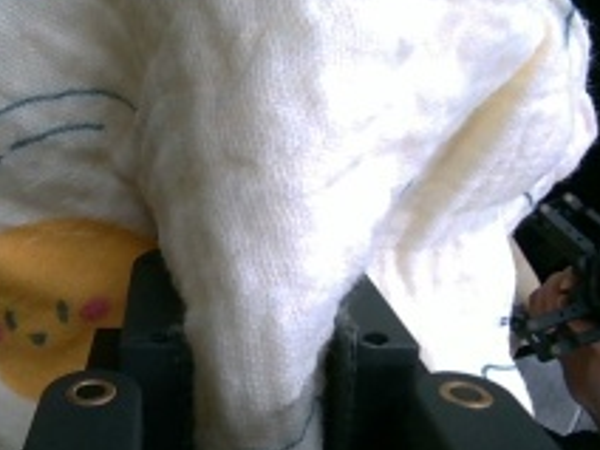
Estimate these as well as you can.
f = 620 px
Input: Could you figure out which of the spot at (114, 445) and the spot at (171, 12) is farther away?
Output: spot at (171, 12)
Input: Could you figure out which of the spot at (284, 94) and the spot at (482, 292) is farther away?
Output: spot at (482, 292)
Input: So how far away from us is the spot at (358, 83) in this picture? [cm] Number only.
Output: 8
